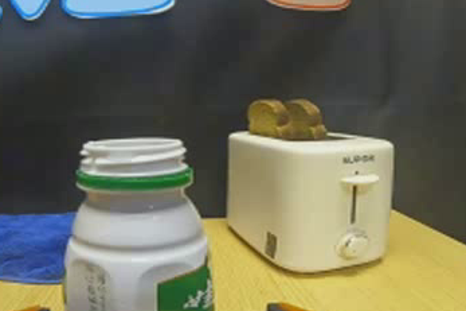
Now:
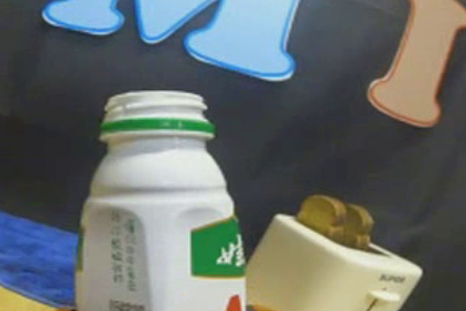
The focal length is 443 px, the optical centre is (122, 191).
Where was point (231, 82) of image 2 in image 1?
[122, 28]
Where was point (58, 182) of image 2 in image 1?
[19, 171]
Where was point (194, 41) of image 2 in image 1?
[70, 3]
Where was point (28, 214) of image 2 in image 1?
[3, 210]
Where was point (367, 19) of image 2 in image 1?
out of view
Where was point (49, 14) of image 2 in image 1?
out of view
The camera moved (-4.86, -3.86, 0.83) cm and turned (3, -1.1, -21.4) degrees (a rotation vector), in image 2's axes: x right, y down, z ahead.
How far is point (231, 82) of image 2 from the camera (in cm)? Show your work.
In image 1: (122, 28)
Lens distortion: too large to triangulate
Estimated depth ≈ 59.3 cm
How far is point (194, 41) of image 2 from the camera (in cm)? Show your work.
In image 1: (70, 3)
Lens distortion: too large to triangulate
Estimated depth ≈ 59.2 cm
